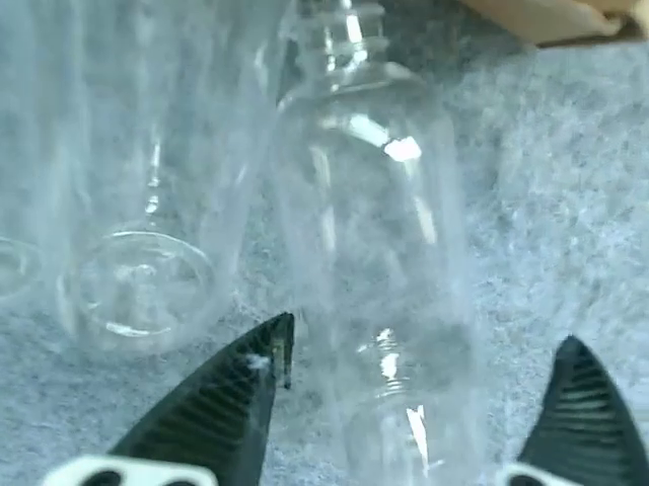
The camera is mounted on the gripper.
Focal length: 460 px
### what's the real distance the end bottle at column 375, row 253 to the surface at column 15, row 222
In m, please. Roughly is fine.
0.10

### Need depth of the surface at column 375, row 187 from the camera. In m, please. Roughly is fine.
0.12

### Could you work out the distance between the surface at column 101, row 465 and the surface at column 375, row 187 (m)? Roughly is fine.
0.09

